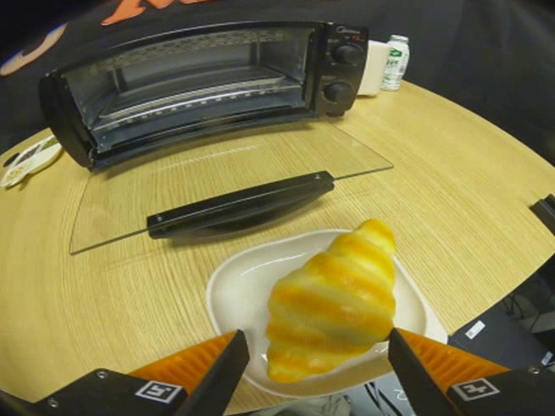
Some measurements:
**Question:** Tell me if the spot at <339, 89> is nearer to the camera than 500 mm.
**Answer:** yes

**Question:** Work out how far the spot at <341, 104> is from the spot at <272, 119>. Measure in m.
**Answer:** approximately 0.095 m

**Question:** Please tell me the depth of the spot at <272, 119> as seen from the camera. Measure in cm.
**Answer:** approximately 34.2 cm

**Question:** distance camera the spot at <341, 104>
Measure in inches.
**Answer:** approximately 13.4 in

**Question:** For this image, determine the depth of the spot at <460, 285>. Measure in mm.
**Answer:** approximately 187 mm

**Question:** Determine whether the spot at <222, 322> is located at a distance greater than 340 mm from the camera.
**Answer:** no

